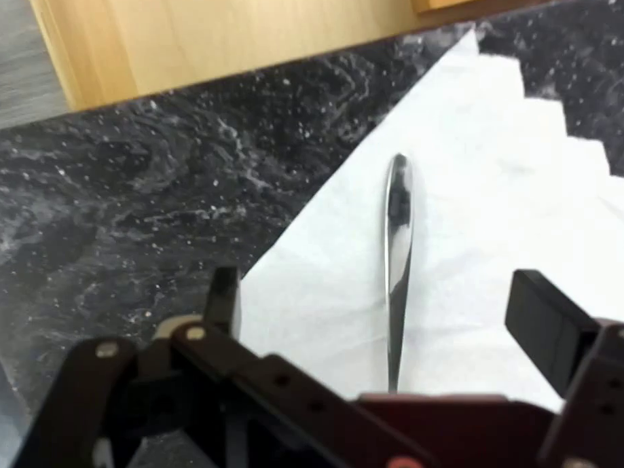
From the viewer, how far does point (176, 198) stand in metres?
0.227

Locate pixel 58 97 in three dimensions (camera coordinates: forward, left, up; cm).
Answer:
(108.3, 56.7, 30.5)

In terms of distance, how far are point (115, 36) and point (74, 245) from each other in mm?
175

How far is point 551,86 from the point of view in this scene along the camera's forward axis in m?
0.203

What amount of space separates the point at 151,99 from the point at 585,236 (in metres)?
0.198

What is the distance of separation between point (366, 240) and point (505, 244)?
61 millimetres

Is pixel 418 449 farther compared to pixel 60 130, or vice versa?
pixel 60 130

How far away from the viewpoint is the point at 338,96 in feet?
0.683

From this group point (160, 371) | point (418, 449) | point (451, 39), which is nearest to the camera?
point (418, 449)

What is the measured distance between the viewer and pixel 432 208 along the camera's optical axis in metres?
0.222

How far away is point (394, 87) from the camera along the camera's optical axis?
20.6 centimetres

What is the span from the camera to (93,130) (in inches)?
8.58

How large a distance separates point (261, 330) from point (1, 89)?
112.4 centimetres

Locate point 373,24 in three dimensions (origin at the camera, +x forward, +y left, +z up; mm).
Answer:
(339, -41, 141)

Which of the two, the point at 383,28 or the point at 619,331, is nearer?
the point at 619,331

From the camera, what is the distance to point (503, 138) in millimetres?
210

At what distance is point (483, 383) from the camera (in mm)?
254

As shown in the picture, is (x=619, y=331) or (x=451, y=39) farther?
(x=451, y=39)

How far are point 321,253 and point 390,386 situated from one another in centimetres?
7.9

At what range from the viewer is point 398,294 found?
23.6 cm

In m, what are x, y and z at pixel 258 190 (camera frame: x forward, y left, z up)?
(0.224, 0.024, 0.020)

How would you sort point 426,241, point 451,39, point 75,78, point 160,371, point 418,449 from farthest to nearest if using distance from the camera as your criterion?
point 75,78
point 426,241
point 451,39
point 160,371
point 418,449

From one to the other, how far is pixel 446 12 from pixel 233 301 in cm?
23.5
